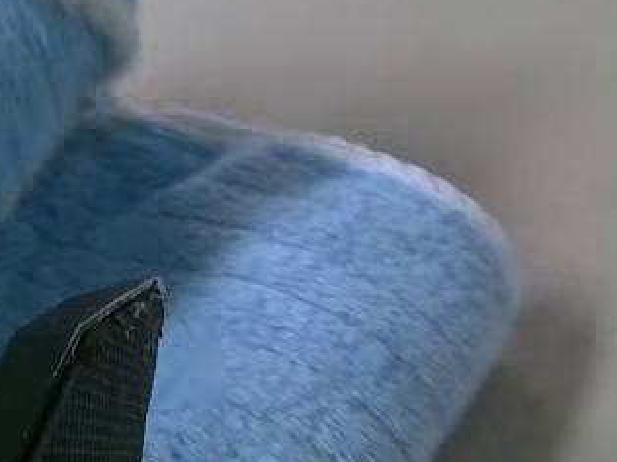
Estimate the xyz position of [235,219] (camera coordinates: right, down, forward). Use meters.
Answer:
(-0.017, -0.003, 0.177)

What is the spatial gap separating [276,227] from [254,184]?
16 mm

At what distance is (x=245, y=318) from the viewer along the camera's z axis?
15.5cm

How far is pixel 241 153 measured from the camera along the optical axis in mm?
191

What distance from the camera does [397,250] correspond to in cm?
16.0

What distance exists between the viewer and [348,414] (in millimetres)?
137

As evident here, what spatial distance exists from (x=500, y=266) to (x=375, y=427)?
0.159 ft

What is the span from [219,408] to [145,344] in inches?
1.94

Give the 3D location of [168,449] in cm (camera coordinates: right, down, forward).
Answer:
(-2.6, 4.0, 14.2)

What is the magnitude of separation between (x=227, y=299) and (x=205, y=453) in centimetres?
3.4

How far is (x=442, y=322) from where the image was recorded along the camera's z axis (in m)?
0.15

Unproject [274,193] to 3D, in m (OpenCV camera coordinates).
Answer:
(-0.008, -0.009, 0.180)

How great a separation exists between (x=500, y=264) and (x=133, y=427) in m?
0.10

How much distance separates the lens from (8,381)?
7.0 centimetres

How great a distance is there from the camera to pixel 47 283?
0.17 meters

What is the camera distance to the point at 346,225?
0.17 meters

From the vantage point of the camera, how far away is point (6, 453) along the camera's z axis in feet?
0.21
